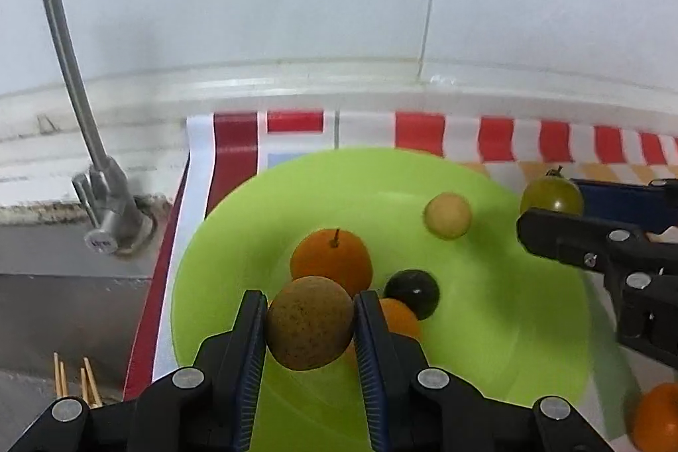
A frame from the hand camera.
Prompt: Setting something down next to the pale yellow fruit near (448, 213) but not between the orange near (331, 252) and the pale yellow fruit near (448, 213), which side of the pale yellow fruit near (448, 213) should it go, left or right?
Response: Right

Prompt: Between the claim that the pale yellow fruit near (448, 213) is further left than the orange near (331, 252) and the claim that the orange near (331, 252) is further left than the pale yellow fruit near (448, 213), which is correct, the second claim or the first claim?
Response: The second claim

